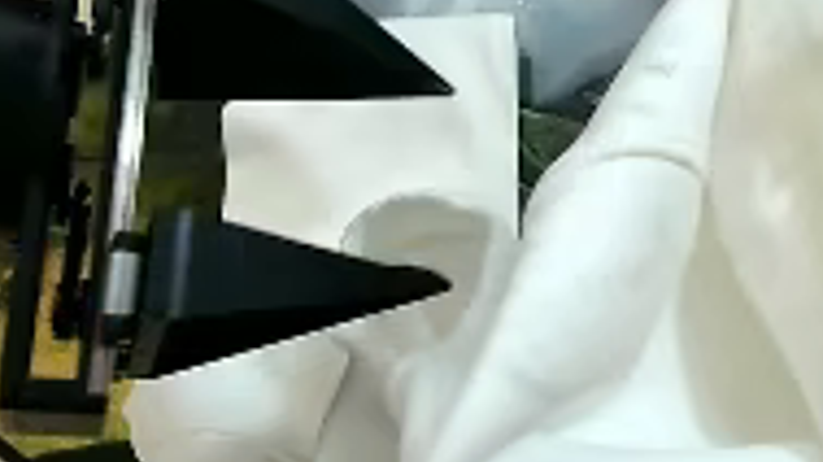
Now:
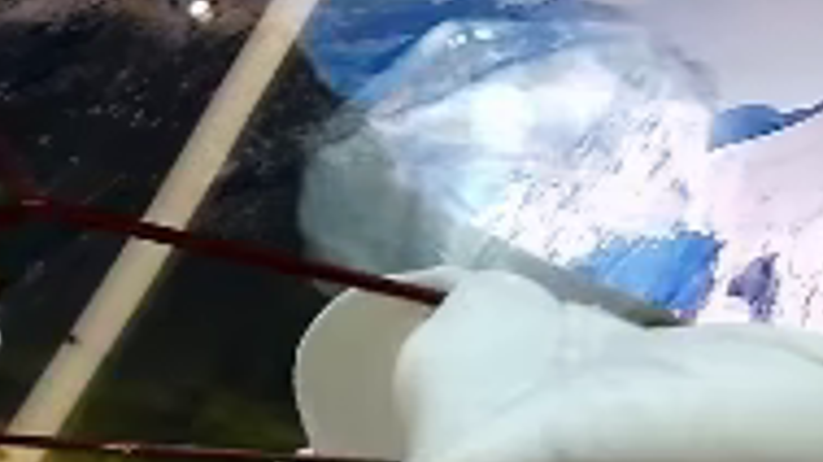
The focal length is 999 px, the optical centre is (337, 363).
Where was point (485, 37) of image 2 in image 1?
out of view
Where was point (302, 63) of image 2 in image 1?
out of view
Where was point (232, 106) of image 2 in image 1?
out of view
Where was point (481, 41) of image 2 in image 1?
out of view
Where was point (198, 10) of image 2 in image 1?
out of view
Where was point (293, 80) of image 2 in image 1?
out of view
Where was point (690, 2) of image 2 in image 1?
out of view
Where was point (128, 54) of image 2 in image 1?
out of view
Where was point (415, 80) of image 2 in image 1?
out of view
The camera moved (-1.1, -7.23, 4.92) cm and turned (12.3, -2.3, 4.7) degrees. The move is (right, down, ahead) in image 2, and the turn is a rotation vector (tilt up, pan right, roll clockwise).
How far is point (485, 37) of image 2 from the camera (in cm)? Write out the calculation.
Match in image 1: out of view, so can't triangulate
Estimated depth ≈ 65.0 cm
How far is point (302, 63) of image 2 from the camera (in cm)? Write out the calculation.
Match in image 1: out of view, so can't triangulate
Estimated depth ≈ 70.3 cm
